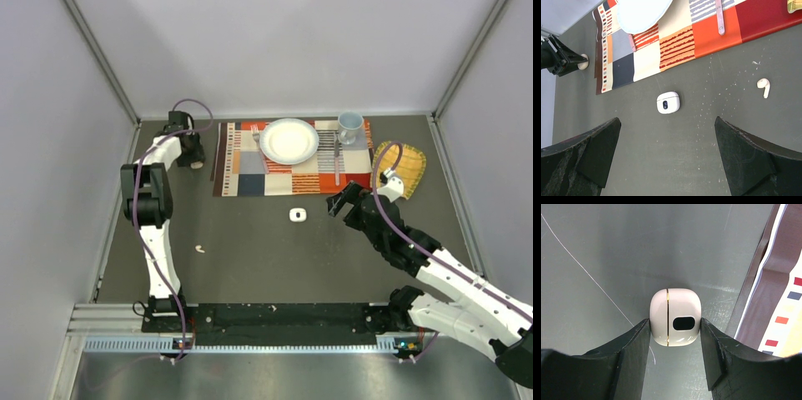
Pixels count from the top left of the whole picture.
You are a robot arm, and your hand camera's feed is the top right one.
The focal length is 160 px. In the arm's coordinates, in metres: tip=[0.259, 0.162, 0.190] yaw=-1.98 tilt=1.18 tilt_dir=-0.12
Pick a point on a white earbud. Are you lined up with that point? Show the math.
White earbud: at (764, 86)
Where the gripper would land if it went straight down: (722, 127)
Gap right in the image: about 0.075 m
Gap up in the image: about 0.064 m
Image right, in the arm's axes = (cos(yaw), sin(yaw)) = (cos(-1.98), sin(-1.98)) = (-0.398, -0.917)
Image up, in the arm's axes = (-sin(yaw), cos(yaw)) = (0.917, -0.398)
Move = gap right * image right + gap up * image up = 0.075 * (-0.398, -0.917) + 0.064 * (0.917, -0.398) = (0.029, -0.094) m
Goal = tip + move = (0.259, 0.162) + (0.029, -0.094) = (0.288, 0.068) m
Length of the move = sqrt(0.029^2 + (-0.094)^2) = 0.098 m
Lined up (within 0.02 m)? 0.098 >= 0.02, so no
